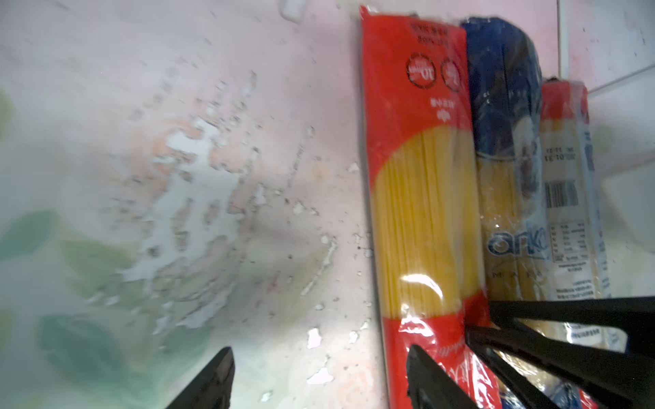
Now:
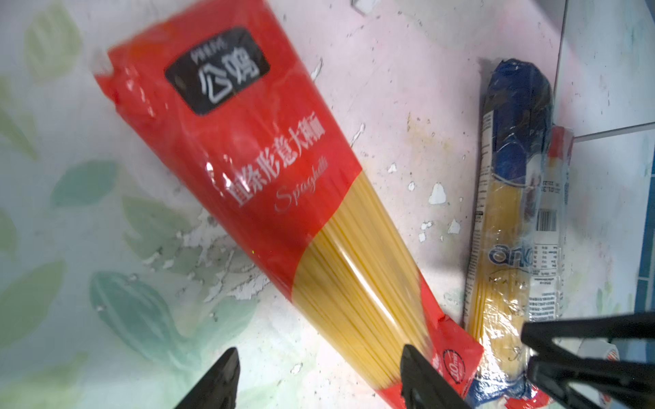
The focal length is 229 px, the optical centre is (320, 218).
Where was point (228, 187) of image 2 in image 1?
moved
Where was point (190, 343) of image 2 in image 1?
[142, 378]
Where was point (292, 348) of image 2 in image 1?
[258, 375]
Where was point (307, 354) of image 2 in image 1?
[277, 381]
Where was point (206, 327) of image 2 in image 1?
[158, 360]
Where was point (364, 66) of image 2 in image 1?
[304, 69]
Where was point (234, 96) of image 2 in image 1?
moved
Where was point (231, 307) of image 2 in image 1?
[182, 337]
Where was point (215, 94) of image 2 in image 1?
moved
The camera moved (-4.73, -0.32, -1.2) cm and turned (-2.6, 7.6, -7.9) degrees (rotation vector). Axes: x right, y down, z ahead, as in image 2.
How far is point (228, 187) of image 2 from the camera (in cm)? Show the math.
Match in image 1: it moved, so can't triangulate
Depth by eye ≈ 9.5 cm
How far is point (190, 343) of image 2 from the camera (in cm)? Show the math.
Match in image 1: (142, 378)
Lens distortion: small, but non-square pixels can throw off triangulation
Depth by eye ≈ 11.8 cm
